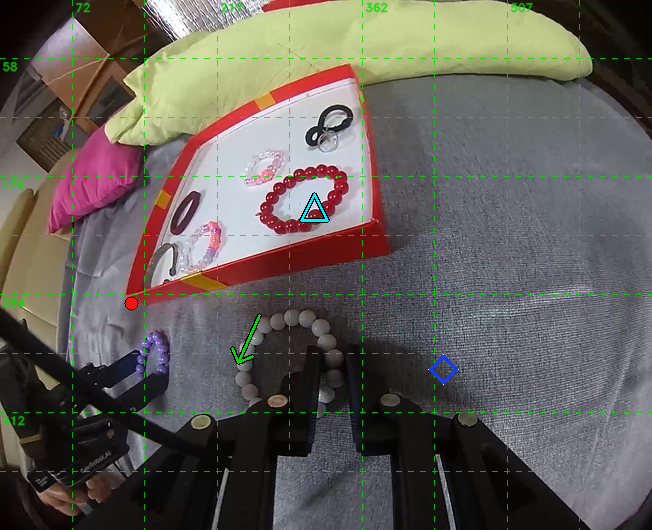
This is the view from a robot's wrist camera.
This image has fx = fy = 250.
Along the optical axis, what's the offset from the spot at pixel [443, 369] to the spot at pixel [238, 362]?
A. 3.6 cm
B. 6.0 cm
A. 3.6 cm

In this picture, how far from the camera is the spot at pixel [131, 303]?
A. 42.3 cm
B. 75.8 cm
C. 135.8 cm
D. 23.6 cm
D. 23.6 cm

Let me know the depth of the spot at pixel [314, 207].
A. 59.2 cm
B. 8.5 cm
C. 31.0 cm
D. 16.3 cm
D. 16.3 cm

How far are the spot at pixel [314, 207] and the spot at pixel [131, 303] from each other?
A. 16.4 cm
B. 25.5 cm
B. 25.5 cm

